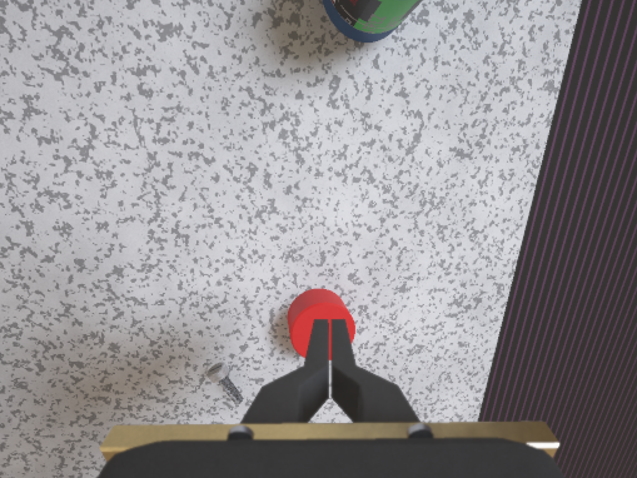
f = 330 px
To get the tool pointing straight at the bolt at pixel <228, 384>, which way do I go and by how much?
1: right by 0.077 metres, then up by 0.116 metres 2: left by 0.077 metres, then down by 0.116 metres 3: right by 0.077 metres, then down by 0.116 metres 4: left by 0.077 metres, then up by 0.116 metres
2
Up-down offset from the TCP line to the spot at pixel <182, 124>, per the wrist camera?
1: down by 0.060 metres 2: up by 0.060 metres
2
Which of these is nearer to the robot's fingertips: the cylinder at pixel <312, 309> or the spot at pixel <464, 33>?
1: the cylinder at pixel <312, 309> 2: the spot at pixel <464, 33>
1
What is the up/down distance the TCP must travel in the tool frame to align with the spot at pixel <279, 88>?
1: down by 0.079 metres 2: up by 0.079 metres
2
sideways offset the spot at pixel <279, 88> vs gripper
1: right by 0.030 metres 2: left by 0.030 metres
2
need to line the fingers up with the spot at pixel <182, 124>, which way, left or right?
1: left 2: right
1
